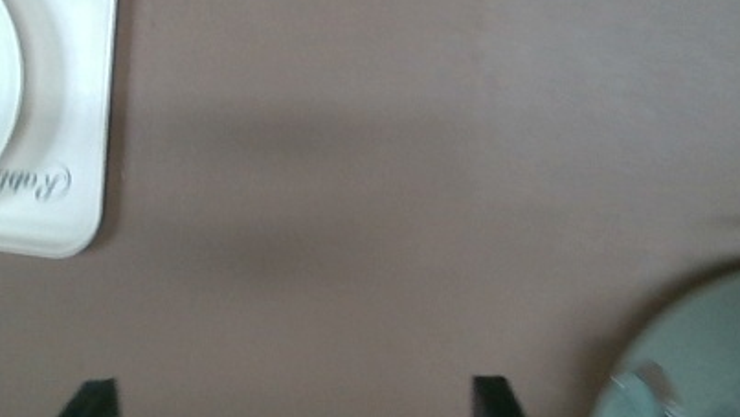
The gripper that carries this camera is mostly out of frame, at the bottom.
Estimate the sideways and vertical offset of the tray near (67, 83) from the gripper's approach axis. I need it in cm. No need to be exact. 18 centimeters left, 6 centimeters up.
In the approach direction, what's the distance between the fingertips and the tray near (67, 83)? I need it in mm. 337 millimeters.
